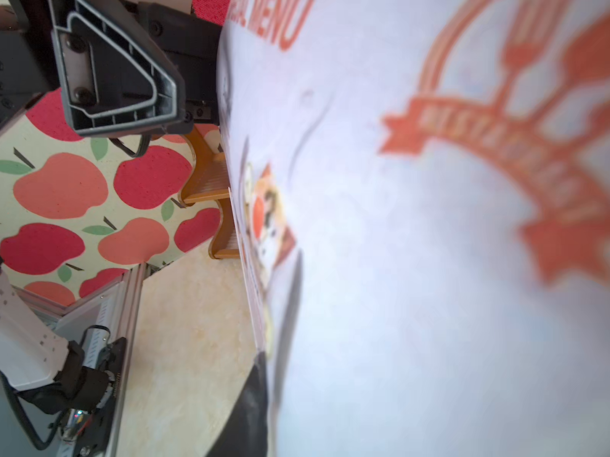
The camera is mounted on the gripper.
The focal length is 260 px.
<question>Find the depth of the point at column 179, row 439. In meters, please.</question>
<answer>Roughly 0.407 m.</answer>
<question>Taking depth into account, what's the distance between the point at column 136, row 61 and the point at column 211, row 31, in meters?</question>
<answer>Roughly 0.070 m.</answer>
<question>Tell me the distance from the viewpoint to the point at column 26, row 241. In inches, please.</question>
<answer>Roughly 23.2 in.</answer>
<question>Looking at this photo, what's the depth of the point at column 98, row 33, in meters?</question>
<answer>Roughly 0.097 m.</answer>
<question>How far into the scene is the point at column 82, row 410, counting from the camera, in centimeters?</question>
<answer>Roughly 46.6 cm.</answer>
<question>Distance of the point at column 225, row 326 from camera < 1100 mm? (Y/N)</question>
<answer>Y.</answer>
